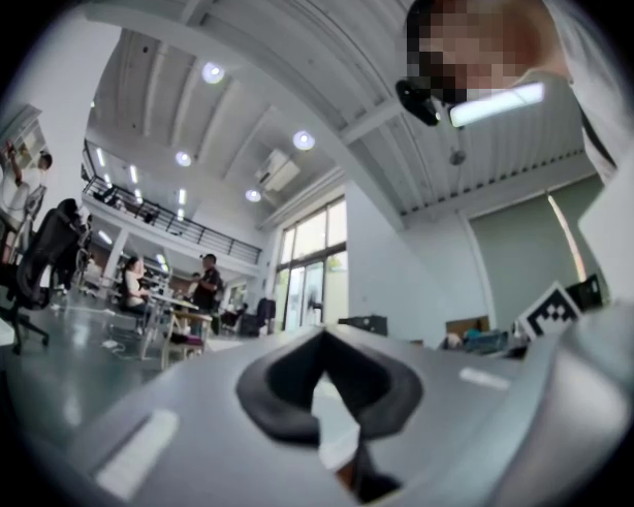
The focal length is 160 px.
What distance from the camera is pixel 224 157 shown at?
17.129 ft

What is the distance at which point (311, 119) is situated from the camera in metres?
1.137

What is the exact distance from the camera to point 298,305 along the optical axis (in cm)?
448.5

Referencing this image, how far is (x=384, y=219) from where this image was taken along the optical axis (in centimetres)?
301.8

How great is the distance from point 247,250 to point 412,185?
665.0 centimetres

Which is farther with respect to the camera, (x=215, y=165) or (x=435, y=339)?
(x=215, y=165)

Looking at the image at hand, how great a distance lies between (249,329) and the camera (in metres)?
5.025

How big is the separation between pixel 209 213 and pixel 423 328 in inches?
306.02

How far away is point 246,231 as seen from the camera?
22.309ft

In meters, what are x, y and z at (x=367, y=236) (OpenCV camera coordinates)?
(1.070, -0.353, 3.203)

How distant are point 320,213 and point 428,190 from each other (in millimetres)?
3729

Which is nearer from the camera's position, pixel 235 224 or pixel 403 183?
pixel 403 183

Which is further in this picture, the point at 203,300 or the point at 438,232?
the point at 438,232

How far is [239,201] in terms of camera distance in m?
6.729

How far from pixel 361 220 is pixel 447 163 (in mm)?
2110

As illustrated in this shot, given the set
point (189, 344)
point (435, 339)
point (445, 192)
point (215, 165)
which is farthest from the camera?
point (215, 165)

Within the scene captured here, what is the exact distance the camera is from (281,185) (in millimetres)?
5346

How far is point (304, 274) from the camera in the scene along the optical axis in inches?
189.29

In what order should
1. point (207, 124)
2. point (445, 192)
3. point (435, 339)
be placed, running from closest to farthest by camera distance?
1. point (435, 339)
2. point (445, 192)
3. point (207, 124)

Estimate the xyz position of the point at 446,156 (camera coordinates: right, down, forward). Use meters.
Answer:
(1.668, -1.254, 1.435)

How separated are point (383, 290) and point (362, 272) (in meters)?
0.572

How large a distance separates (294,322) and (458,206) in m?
4.797

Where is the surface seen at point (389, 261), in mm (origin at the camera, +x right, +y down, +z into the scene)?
(1326, 155, 2663)
